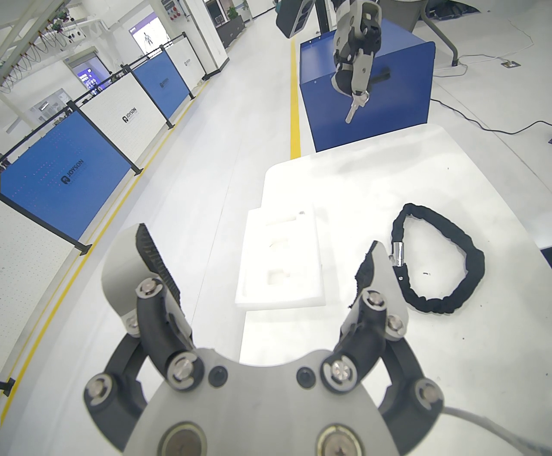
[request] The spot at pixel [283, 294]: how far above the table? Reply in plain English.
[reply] Its height is 4 cm.
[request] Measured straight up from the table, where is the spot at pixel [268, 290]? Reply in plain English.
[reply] It's 4 cm up.
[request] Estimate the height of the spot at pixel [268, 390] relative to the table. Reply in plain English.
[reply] Its height is 38 cm.
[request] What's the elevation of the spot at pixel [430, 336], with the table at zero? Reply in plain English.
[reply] Its height is 0 cm.
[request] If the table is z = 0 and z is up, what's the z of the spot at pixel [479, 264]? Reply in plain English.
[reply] Its height is 2 cm.
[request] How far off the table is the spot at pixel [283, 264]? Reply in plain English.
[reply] It's 3 cm up.
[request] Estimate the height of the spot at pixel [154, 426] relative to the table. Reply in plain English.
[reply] It's 39 cm up.
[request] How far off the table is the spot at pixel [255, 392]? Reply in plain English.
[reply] Its height is 38 cm.
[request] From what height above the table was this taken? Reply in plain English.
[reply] It's 45 cm up.
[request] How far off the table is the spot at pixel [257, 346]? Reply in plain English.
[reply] Its height is 0 cm.
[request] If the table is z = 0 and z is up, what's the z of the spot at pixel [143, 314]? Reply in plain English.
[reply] Its height is 39 cm.
